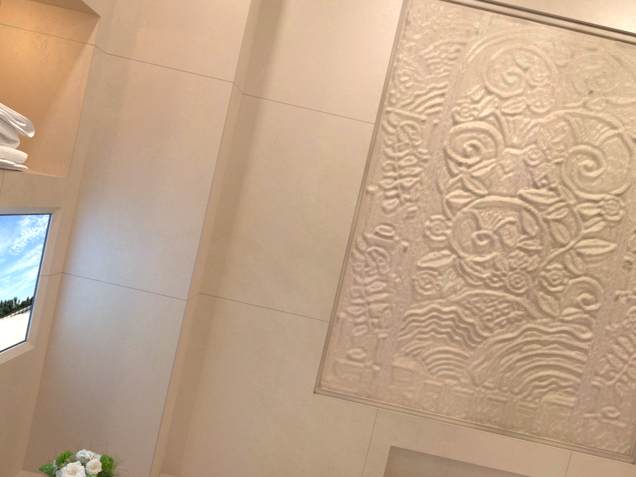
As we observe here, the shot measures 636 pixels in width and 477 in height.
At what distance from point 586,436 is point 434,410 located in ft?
1.65

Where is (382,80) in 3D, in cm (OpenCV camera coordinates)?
(20, -49, 171)

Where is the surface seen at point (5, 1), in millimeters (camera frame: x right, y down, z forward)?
(-838, -636, 1478)

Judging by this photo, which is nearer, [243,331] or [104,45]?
[104,45]

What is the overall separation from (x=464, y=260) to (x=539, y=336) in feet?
1.15

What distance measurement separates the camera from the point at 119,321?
5.26 feet

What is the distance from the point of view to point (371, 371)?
179cm

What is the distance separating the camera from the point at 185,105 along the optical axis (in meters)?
1.57

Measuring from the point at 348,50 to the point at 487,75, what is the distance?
0.44 meters

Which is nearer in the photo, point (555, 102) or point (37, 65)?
point (37, 65)

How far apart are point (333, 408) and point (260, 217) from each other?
657mm

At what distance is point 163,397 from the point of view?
5.29ft

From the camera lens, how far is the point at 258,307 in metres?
1.75

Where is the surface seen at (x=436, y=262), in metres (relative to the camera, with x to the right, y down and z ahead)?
(0.38, 0.08, 1.77)

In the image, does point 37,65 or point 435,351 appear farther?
point 435,351

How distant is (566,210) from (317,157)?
0.81 m

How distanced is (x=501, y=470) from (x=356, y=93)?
4.31 feet

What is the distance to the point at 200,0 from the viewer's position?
1.55 metres

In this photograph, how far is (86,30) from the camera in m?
1.48

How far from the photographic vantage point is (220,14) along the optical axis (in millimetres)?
1553

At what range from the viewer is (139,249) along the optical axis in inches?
62.6
